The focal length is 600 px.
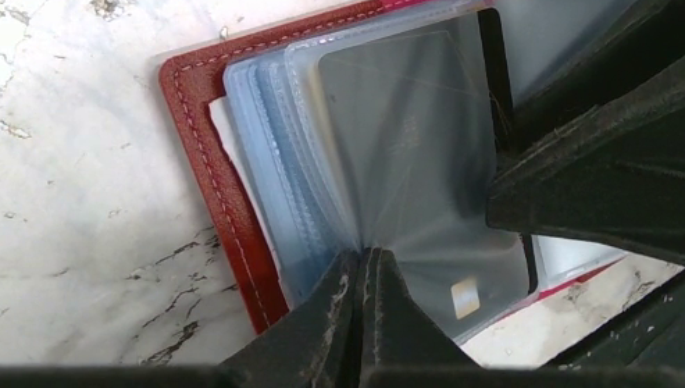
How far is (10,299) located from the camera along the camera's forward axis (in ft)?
0.435

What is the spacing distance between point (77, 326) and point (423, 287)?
82 millimetres

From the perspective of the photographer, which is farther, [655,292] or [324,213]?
[655,292]

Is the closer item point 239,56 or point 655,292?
point 239,56

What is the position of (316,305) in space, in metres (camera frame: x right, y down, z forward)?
(-0.004, 0.019, 0.104)

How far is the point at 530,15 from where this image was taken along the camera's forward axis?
15.6cm

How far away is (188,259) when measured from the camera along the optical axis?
146mm

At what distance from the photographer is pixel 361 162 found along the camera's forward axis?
14.4cm

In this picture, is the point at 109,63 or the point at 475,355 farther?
the point at 475,355

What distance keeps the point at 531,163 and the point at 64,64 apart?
10.4 cm

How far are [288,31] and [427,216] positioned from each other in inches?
2.25

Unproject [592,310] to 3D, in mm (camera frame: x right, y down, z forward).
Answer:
(90, 42, 209)

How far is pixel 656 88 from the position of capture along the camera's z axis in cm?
11.7

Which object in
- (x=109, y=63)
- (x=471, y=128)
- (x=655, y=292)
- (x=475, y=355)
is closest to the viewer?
(x=109, y=63)

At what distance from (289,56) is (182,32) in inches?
0.96

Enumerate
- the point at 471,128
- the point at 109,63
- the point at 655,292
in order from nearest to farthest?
the point at 109,63, the point at 471,128, the point at 655,292

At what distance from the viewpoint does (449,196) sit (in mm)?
156

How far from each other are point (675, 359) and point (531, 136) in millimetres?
141

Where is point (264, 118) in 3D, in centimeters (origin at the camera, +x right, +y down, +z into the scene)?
(-1.7, -1.7, 13.9)

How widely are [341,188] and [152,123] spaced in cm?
4.5

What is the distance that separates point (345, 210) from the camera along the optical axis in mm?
145

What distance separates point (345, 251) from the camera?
14.2 centimetres

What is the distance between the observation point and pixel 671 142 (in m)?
0.123
